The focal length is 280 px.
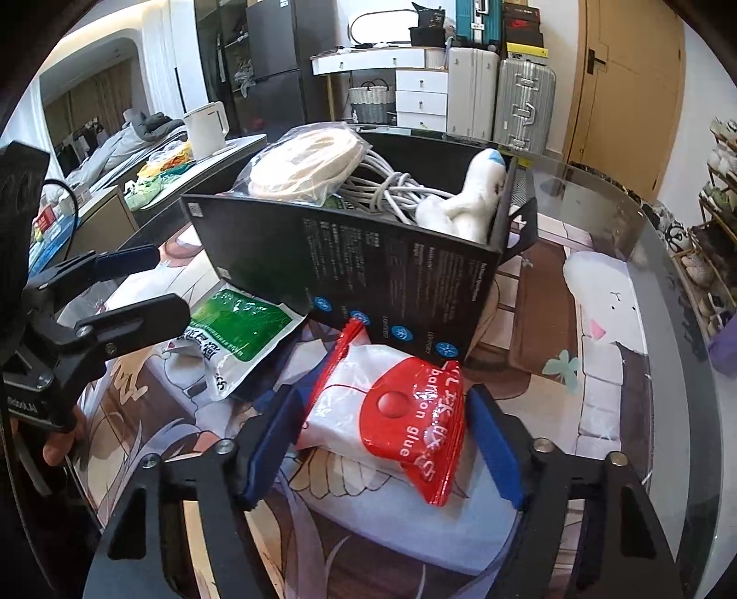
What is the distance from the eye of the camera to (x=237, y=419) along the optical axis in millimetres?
119

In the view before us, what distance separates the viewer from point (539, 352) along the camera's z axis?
5.48 inches

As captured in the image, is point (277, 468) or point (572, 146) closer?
point (277, 468)

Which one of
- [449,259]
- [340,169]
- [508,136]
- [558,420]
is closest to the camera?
[449,259]

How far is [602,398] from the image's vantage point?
4.62 inches

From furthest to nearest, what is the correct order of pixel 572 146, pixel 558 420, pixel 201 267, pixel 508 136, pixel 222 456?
pixel 572 146, pixel 508 136, pixel 201 267, pixel 558 420, pixel 222 456

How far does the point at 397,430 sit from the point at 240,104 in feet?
9.737

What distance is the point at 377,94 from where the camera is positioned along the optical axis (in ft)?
4.862

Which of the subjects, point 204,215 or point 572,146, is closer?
point 204,215

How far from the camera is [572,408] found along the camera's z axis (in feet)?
0.383

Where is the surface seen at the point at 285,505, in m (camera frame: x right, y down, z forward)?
(-0.040, 0.077, 0.095)

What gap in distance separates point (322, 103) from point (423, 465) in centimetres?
247.6

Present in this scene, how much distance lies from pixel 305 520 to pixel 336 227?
116 millimetres

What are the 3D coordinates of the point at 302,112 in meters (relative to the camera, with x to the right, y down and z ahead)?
(-0.615, -1.600, 1.695)

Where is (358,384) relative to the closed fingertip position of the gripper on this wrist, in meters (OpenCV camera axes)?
(-0.010, -0.011, -0.021)

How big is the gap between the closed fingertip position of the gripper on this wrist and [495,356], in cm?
6.1

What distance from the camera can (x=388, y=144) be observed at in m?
0.172

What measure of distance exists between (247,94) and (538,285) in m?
2.825

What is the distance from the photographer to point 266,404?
0.125m

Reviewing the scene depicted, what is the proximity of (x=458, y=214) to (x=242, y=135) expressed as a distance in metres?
3.007

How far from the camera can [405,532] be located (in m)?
0.088

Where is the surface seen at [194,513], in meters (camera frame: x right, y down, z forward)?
(-0.087, 0.090, 0.086)

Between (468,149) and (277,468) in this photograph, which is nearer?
(277,468)

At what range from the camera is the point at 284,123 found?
182.6 cm

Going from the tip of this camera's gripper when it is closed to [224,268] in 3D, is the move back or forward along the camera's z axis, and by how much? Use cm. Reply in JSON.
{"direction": "forward", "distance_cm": 3.6}

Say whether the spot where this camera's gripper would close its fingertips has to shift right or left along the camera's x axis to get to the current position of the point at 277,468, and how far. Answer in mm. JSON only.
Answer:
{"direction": "left", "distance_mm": 36}

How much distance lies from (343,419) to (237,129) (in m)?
3.075
